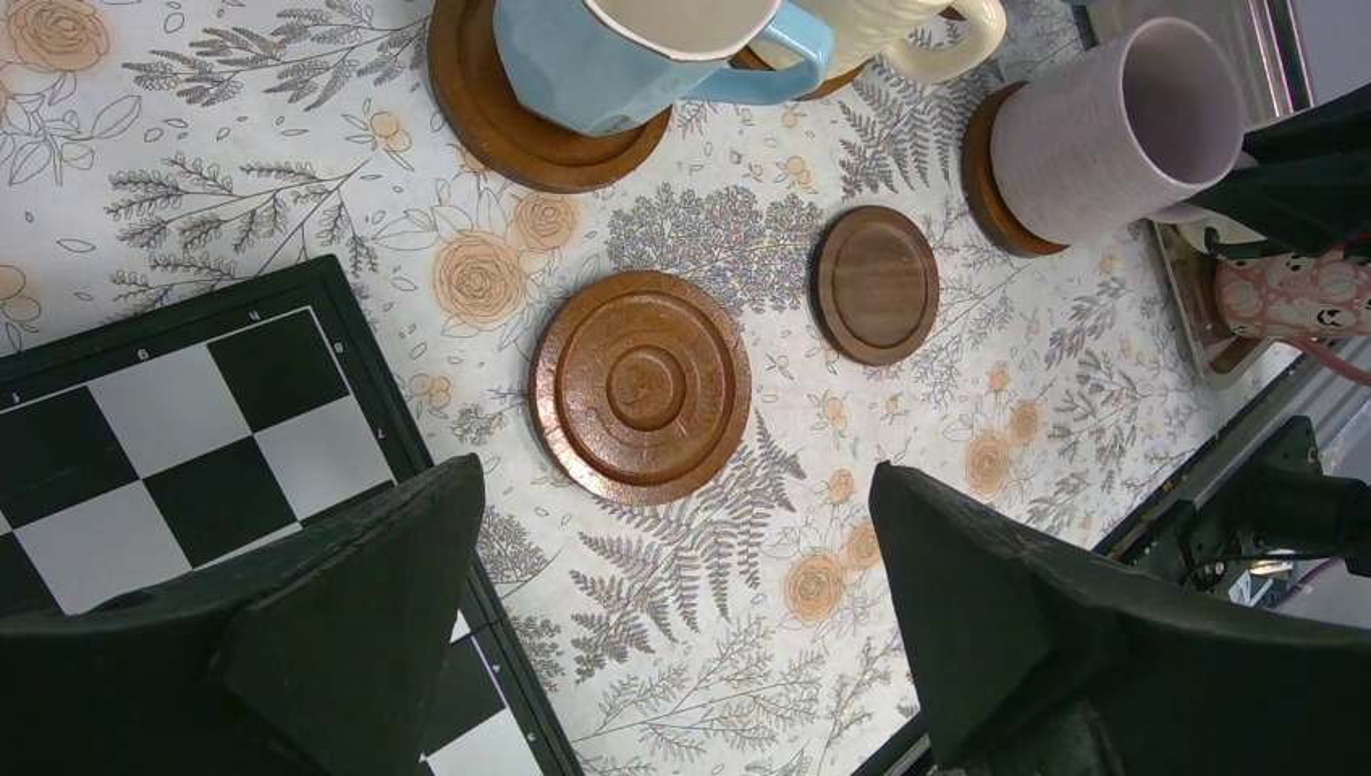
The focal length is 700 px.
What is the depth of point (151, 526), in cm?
23.4
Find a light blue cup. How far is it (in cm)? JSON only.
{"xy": [607, 57], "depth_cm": 21.7}
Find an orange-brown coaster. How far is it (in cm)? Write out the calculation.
Pixel: (641, 380)
Edge pixels: (640, 272), (640, 503)
Size in pixels = 503 - 272 = 231 px
Physical size ≈ 10.8 cm
Distance = focal length × physical size / size in pixels = 700 × 10.8 / 231 = 32.7 cm
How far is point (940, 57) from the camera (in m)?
0.353
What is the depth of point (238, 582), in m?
0.079
